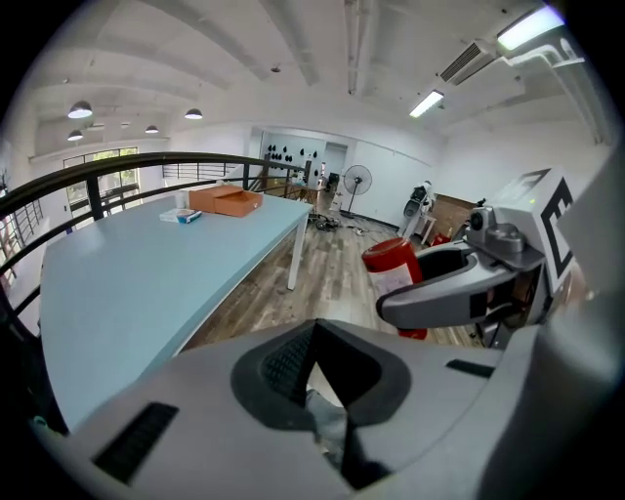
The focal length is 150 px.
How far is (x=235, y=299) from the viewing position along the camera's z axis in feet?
3.47

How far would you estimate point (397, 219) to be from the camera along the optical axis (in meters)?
4.06

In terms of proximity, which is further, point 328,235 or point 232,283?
point 328,235

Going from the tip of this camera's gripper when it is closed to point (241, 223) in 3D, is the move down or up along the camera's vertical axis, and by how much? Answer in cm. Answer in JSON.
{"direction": "up", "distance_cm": 14.8}

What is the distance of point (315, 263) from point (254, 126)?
493.5 centimetres

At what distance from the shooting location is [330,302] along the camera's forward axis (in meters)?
1.26

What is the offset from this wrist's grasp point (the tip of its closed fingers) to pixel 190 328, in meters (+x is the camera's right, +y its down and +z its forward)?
(-0.194, 0.068, 0.059)

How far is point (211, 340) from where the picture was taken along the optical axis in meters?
0.73

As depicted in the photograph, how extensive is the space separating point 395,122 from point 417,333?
197.27 inches

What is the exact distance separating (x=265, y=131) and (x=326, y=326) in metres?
7.25

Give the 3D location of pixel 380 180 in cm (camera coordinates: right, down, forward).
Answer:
(193.2, -198.6, 374.4)

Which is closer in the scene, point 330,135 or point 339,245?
point 339,245

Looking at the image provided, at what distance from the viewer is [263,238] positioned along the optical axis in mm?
418

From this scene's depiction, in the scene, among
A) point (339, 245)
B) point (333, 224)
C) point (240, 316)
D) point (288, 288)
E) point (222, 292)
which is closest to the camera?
point (222, 292)

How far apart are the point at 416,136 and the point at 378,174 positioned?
1614 mm

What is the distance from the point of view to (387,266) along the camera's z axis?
10.9 cm

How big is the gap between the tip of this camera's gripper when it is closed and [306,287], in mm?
1294

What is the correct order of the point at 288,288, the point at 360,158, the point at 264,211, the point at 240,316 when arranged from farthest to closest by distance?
the point at 360,158 > the point at 288,288 > the point at 240,316 > the point at 264,211

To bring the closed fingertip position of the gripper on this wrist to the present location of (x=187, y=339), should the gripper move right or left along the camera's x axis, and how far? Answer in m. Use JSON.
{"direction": "left", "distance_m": 0.202}

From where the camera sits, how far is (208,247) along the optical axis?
321mm

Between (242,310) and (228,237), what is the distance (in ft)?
2.72

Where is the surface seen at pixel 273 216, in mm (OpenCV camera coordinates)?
(-170, -145, 619)

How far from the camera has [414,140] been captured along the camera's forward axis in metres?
3.01

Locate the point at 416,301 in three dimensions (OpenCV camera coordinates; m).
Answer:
(0.069, 0.035, 0.083)

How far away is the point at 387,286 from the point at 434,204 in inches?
194.88

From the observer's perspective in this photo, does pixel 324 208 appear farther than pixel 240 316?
Yes

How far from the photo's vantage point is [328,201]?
16.578 feet
